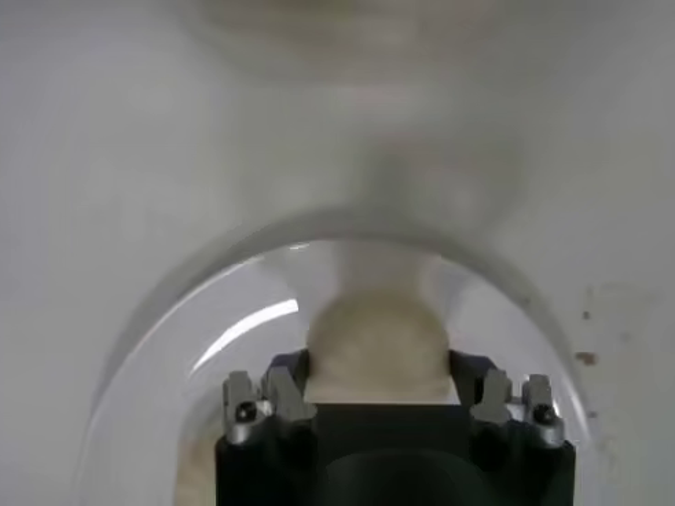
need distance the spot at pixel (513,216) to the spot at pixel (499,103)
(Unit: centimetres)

8.6

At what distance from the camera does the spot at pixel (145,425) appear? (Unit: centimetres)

29.7

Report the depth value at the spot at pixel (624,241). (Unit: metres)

0.333

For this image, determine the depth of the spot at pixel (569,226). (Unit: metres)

0.332

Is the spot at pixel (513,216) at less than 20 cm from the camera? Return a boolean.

false

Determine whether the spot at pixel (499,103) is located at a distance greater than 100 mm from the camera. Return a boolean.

true

